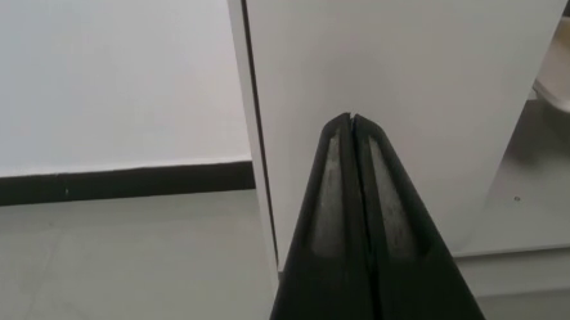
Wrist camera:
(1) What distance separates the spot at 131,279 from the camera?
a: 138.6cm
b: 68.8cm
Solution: b
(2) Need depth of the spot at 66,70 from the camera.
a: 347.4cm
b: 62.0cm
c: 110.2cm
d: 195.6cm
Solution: b
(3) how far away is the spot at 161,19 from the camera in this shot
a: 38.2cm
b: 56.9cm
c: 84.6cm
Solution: b
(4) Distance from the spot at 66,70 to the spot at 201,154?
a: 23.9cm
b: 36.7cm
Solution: a
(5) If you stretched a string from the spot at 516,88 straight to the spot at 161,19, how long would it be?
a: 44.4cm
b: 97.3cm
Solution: a
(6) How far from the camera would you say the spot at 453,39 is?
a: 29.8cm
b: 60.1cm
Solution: a
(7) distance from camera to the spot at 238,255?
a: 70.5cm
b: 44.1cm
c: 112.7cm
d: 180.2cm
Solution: a
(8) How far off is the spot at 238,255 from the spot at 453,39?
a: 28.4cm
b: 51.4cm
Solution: b
